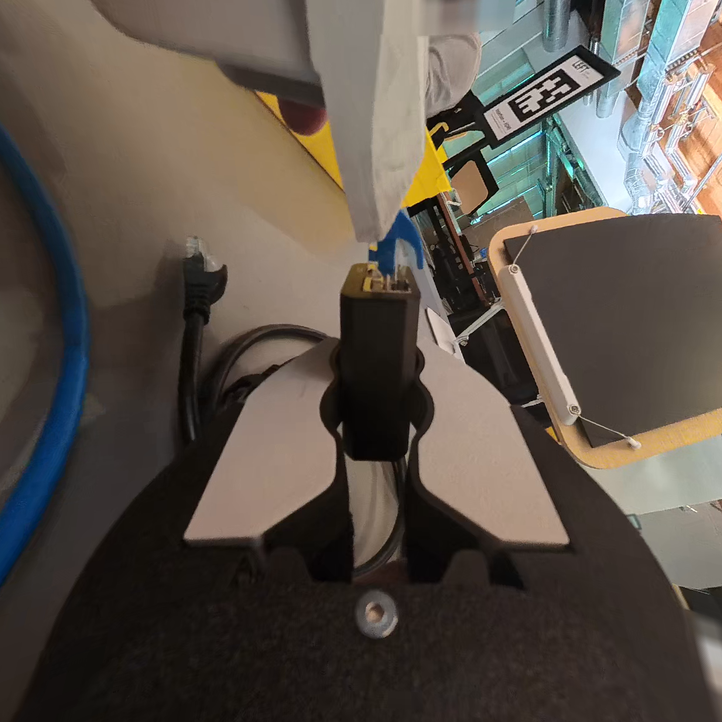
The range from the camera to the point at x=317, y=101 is 98 mm.
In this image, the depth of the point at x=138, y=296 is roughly 127 mm.
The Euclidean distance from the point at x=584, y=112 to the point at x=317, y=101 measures 6562 mm.
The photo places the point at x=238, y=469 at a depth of 76 mm.
